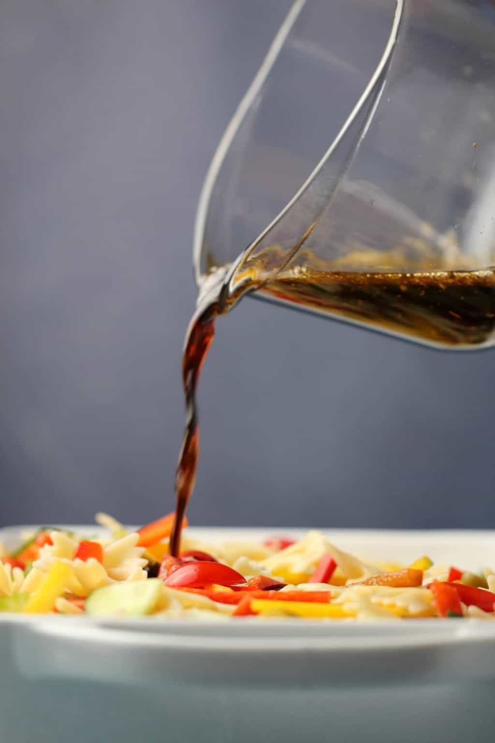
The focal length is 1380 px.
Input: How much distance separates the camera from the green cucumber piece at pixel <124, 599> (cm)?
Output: Roughly 53.7 cm
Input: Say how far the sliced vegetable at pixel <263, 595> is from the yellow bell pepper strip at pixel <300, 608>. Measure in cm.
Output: Roughly 3.3 cm
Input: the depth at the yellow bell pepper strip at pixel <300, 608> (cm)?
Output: Roughly 53.3 cm
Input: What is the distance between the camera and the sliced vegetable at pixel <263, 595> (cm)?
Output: Roughly 56.3 cm
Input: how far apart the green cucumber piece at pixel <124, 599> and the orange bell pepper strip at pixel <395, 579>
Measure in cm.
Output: Roughly 13.5 cm
